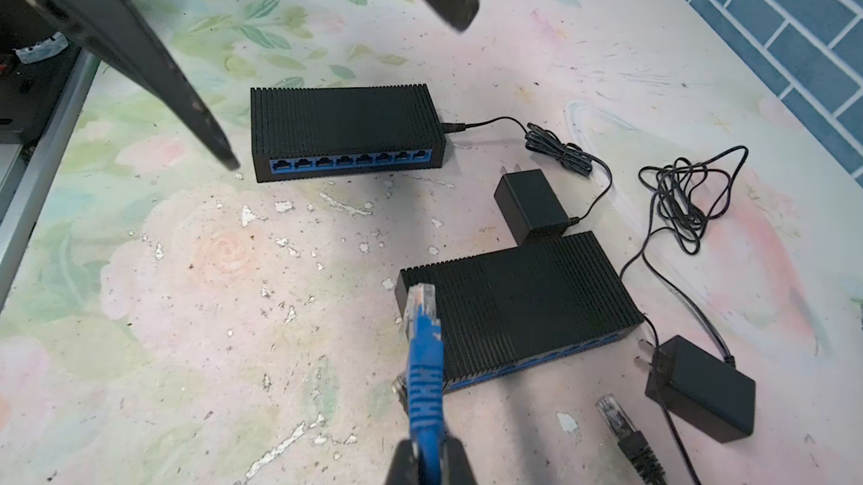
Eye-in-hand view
Is the gripper more to the left than the switch at pixel (x=530, y=311) is? True or false?
True
I'd like the distance from the camera to the switch at pixel (x=530, y=311). A rough figure will do.
Around 24 centimetres
